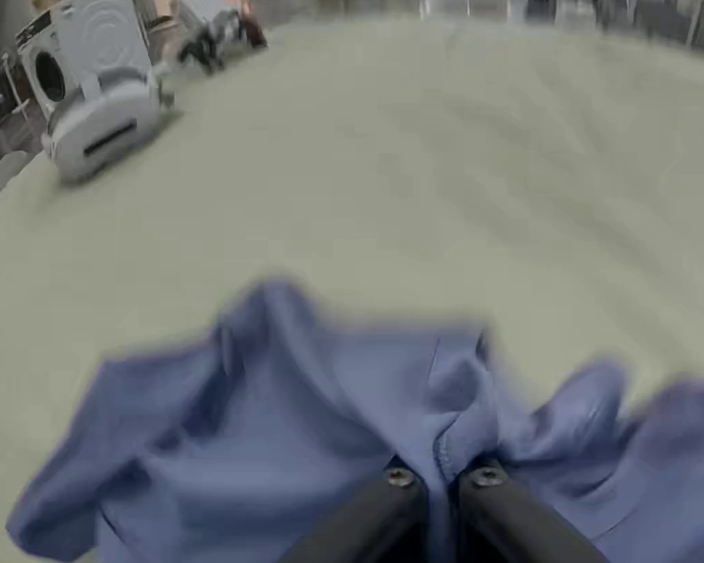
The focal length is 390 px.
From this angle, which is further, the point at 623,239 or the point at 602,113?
the point at 602,113

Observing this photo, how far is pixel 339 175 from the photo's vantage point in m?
0.300

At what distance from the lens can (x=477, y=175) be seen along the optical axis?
0.272 metres

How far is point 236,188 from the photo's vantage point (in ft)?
1.040

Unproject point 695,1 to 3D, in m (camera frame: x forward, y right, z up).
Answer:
(1.930, 2.986, 2.746)

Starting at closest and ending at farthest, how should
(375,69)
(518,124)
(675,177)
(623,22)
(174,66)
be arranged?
(675,177) < (518,124) < (375,69) < (174,66) < (623,22)

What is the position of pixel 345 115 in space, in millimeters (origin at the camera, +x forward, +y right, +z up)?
(370, -12, 167)

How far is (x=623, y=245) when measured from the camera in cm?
20.6

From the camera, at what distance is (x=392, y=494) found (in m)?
0.081

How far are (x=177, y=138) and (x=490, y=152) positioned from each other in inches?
13.92

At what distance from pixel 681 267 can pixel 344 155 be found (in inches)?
10.78

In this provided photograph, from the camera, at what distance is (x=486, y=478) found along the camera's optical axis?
80 mm

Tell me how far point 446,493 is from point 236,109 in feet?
1.537

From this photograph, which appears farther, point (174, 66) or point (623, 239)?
point (174, 66)

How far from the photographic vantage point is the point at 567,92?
1.164 feet

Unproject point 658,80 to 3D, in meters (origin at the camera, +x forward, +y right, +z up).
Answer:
(0.372, 0.411, 0.294)

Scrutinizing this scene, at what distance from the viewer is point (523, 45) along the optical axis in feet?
1.550

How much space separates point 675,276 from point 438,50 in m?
0.455

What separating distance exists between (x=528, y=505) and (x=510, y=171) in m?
0.256

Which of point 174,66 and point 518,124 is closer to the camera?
point 518,124

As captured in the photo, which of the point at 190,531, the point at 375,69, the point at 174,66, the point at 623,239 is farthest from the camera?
the point at 174,66

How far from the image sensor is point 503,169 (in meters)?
0.272

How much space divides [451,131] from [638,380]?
0.843 ft
